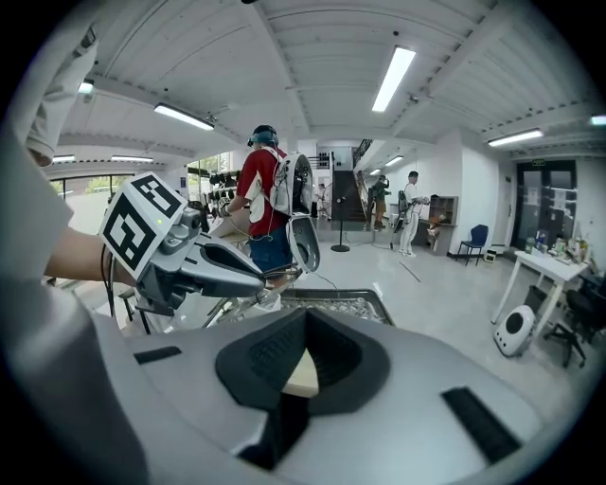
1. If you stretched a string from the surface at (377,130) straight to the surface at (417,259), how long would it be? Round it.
310 cm
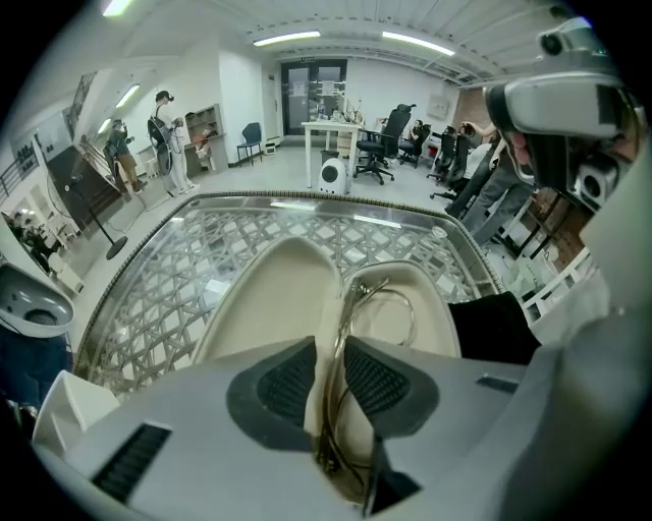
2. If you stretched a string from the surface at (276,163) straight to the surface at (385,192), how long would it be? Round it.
211 cm
